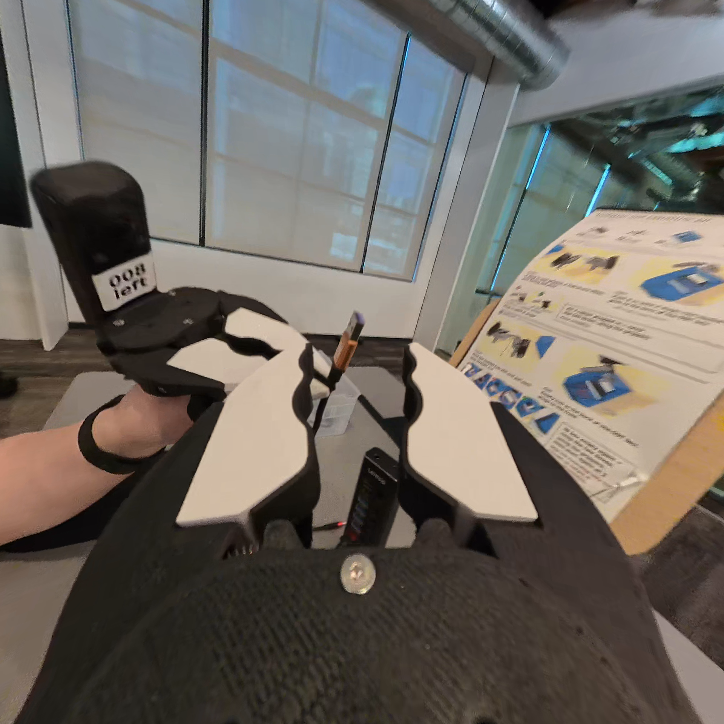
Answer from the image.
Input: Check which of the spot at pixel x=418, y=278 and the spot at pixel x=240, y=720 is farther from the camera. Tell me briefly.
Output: The spot at pixel x=418, y=278 is deeper.
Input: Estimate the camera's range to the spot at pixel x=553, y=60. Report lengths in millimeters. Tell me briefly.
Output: Roughly 2449 millimetres from the viewpoint.
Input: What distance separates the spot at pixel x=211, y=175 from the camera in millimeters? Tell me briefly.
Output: Approximately 2405 millimetres.
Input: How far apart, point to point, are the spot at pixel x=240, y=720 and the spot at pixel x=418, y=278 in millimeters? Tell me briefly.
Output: Approximately 3812 millimetres.
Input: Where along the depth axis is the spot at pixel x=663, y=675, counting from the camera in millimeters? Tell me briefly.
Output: About 43 millimetres from the camera.
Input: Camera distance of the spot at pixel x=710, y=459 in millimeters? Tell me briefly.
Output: It's 292 millimetres away.
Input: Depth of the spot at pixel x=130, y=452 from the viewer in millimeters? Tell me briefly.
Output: 244 millimetres, roughly.
